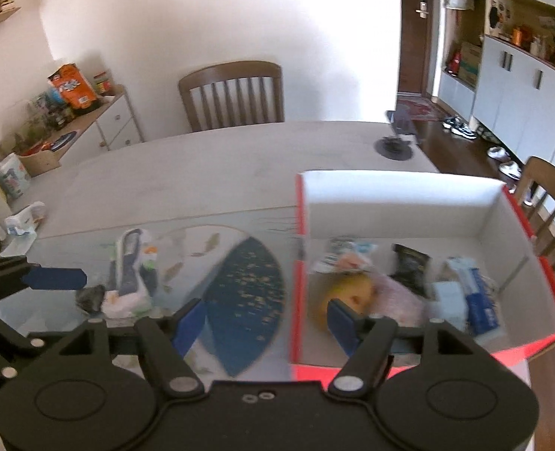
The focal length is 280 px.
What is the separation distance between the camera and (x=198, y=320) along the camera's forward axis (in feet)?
0.379

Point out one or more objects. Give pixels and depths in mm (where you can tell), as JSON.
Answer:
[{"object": "red cardboard box", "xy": [405, 193], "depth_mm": 312}, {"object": "black phone stand", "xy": [395, 148], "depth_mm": 526}, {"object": "yellow toy", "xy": [343, 296]}]

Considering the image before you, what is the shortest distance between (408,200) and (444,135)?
7.414 feet

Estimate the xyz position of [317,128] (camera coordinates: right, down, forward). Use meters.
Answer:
(0.090, -0.218, 0.599)

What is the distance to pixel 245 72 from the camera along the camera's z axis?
1051mm

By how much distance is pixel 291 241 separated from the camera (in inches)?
15.07

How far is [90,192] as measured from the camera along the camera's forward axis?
529 mm

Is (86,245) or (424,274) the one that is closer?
(424,274)

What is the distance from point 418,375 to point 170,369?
0.199 feet

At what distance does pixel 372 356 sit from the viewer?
0.226 ft

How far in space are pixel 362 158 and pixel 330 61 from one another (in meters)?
0.828

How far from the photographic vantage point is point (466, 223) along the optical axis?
33.1 cm

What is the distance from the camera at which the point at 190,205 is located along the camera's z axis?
455 millimetres

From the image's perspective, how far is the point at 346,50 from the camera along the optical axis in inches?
40.66

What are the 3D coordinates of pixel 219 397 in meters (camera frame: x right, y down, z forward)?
(-0.012, 0.036, 0.050)

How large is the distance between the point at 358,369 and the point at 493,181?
34.5 centimetres

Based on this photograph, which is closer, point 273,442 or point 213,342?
point 273,442

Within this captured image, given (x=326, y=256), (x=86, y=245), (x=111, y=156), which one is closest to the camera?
(x=326, y=256)
